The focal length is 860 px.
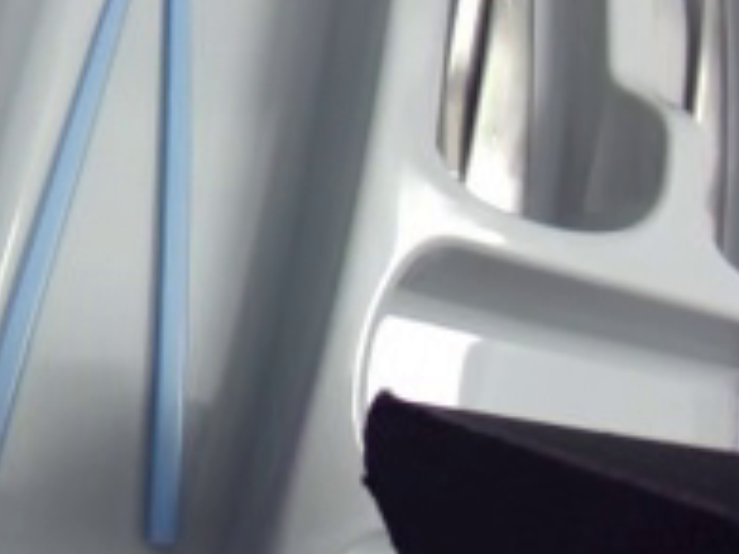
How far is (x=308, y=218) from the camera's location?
0.583 feet

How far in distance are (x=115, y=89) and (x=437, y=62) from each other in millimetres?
75

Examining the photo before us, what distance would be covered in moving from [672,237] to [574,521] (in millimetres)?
111

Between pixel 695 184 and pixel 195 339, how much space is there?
4.38 inches

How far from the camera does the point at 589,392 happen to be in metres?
0.196

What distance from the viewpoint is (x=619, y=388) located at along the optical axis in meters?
0.199

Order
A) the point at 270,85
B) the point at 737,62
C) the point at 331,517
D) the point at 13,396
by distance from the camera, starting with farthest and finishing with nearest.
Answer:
the point at 737,62 → the point at 270,85 → the point at 13,396 → the point at 331,517

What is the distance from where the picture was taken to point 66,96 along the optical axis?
0.591 ft

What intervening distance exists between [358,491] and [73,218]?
0.085m

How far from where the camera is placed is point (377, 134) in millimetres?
152

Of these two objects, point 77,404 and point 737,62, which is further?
point 737,62

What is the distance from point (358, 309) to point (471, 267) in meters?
0.026

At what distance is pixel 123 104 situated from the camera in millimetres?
184

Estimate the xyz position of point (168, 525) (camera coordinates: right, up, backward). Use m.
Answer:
(-0.039, -0.052, -0.171)

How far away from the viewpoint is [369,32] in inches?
6.61

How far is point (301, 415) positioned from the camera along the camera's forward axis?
15.0 centimetres

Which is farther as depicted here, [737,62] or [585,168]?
[737,62]

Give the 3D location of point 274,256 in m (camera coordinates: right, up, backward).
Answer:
(-0.021, 0.005, -0.188)

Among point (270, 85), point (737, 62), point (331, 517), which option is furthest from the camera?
point (737, 62)

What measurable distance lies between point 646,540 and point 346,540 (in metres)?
0.092

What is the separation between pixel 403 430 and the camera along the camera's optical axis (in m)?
0.097

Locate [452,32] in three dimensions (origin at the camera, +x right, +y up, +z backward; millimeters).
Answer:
(22, 59, -208)
